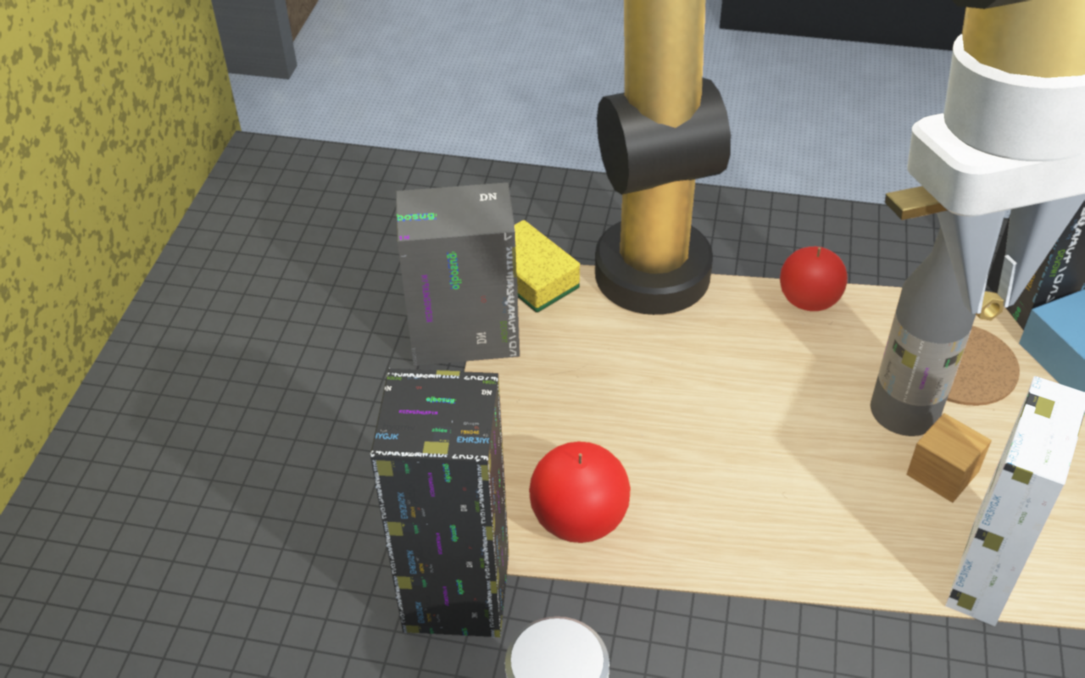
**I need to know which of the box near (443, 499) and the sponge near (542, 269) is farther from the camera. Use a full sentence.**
Of the box near (443, 499) and the sponge near (542, 269), the more remote from the camera is the sponge.

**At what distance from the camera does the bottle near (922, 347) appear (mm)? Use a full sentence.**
Measured from the camera, the bottle near (922, 347) is 969 mm away.

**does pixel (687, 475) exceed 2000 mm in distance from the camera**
No

